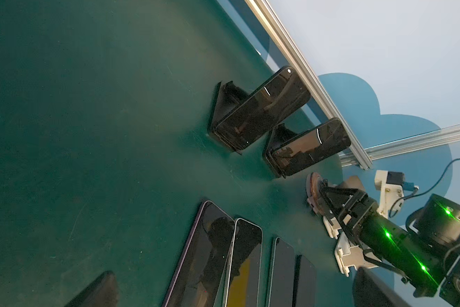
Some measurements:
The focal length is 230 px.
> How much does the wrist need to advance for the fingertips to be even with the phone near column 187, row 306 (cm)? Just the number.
9.8
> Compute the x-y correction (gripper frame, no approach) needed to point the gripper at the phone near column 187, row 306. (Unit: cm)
5.6 to the left, then 20.2 down
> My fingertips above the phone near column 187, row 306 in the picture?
yes
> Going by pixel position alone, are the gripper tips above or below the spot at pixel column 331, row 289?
above
